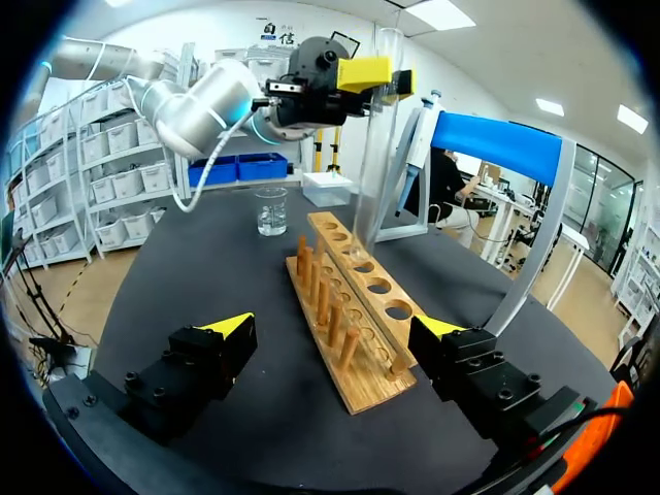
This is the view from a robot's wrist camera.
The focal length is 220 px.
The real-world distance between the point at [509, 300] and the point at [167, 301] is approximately 44.0 centimetres.
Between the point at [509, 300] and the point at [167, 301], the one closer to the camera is the point at [509, 300].
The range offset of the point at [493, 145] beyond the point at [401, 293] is 4.1 centimetres.
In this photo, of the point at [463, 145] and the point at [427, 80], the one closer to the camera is the point at [463, 145].
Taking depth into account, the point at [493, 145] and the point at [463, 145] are 5.0 centimetres apart.
